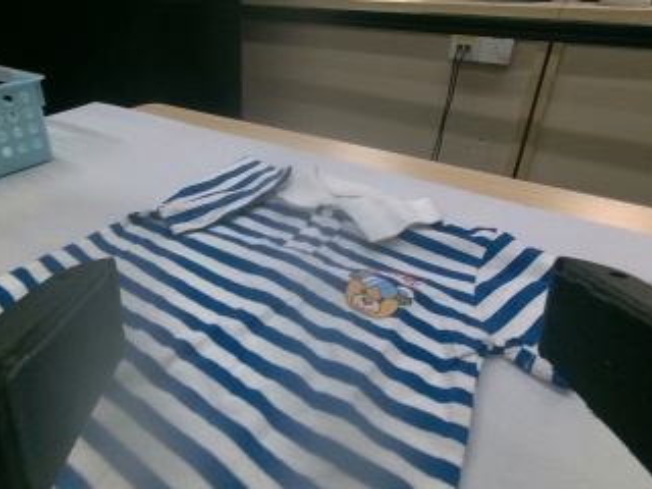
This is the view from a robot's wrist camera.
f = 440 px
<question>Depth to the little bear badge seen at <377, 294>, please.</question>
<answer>263 mm</answer>
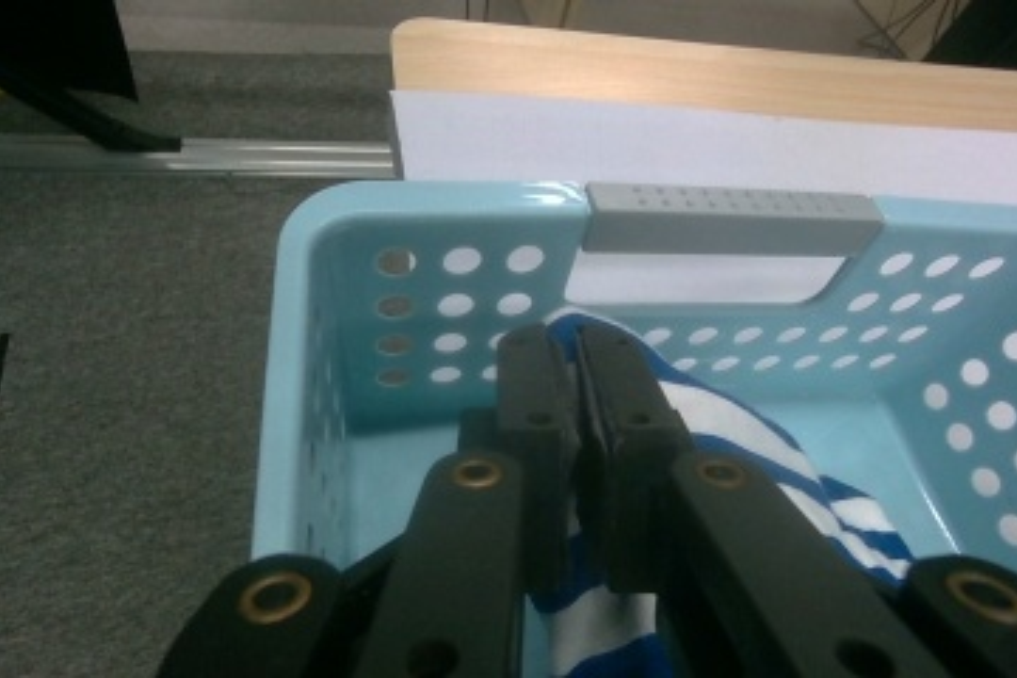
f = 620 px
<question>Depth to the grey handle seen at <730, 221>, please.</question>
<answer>148 mm</answer>
